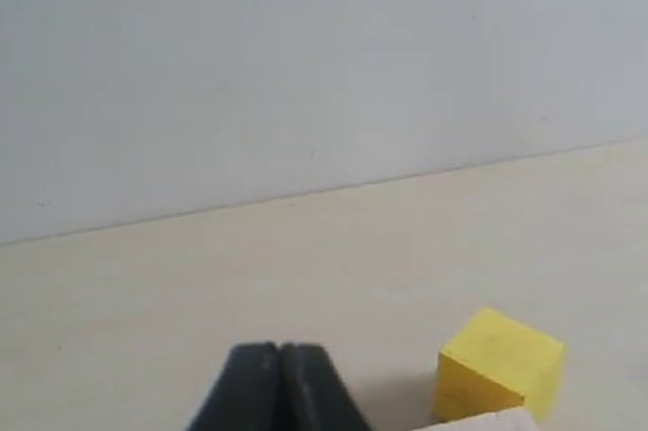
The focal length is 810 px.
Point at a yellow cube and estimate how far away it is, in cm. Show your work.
Pixel: (499, 365)
Edge pixels: (440, 361), (560, 375)
Apparent span = √((560 - 440)² + (375 - 361)²) = 121 px
Physical span ≈ 7.9 cm
Depth = focal length × physical span / apparent span = 810 × 7.9 / 121 = 52.9 cm
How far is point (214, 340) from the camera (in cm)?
62.9
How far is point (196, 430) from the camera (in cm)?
9.0
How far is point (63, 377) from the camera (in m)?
0.600
